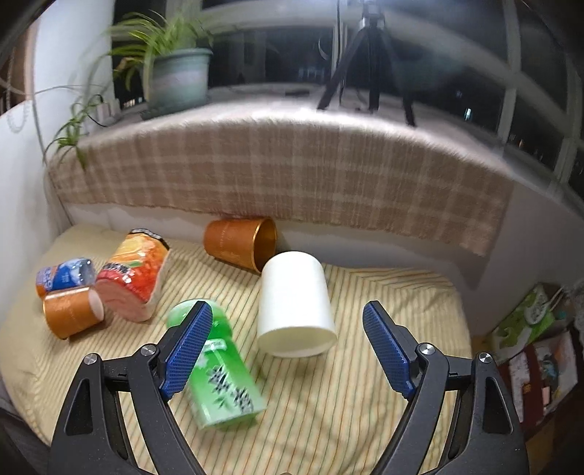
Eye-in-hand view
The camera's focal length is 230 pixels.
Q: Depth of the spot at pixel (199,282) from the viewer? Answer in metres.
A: 0.284 m
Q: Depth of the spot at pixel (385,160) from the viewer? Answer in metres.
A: 0.211 m
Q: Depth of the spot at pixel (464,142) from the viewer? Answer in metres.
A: 0.224 m
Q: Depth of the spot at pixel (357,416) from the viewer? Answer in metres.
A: 0.158 m
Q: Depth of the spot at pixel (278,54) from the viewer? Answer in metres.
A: 0.699 m
